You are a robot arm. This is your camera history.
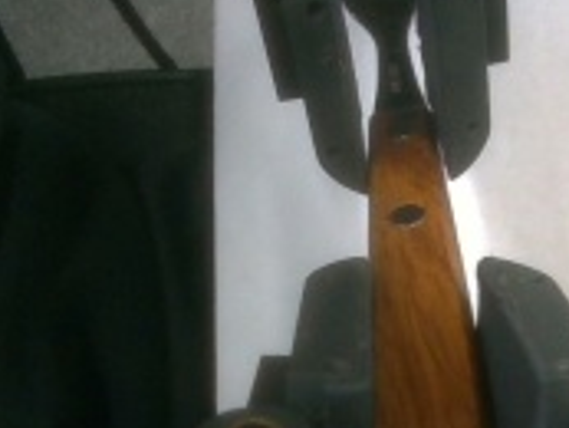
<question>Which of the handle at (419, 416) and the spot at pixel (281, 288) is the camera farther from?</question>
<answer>The spot at pixel (281, 288)</answer>
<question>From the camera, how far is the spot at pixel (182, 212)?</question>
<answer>28.2 centimeters</answer>
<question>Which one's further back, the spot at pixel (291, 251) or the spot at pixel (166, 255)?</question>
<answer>The spot at pixel (166, 255)</answer>
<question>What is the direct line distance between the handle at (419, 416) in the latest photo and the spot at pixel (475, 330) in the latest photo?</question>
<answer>1.5 centimeters</answer>
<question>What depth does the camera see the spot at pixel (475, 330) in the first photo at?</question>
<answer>8.8 centimeters</answer>
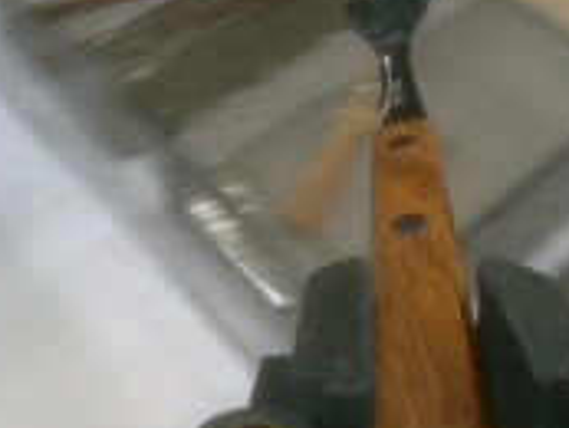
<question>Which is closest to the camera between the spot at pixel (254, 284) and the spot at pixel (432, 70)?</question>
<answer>The spot at pixel (254, 284)</answer>
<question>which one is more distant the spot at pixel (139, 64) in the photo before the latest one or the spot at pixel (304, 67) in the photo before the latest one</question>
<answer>The spot at pixel (139, 64) in the photo before the latest one</answer>
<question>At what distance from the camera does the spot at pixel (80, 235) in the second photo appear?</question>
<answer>37.0 centimeters</answer>
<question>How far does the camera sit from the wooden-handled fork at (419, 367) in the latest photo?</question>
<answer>8.8 centimeters</answer>
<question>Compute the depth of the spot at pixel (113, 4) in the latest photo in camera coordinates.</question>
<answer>47.3 centimeters</answer>
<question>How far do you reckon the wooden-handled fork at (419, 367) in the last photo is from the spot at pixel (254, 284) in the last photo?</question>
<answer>25.4 centimeters</answer>
